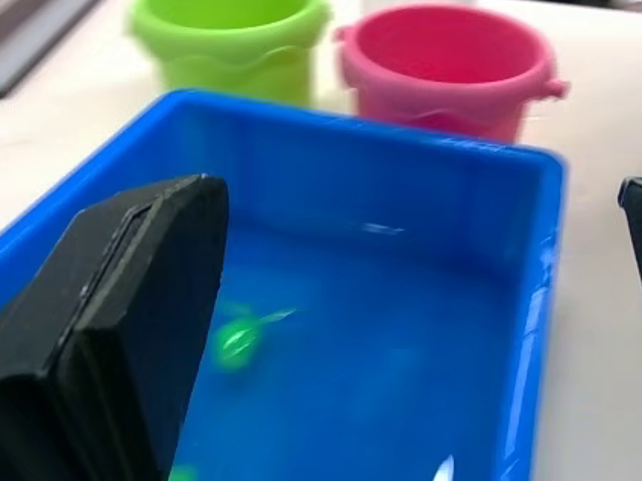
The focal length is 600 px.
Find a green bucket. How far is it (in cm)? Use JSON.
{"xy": [266, 29], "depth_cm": 31.1}
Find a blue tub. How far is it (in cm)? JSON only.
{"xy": [459, 276], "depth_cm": 28.5}
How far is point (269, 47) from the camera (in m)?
0.313
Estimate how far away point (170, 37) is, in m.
0.310
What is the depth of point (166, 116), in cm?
26.9
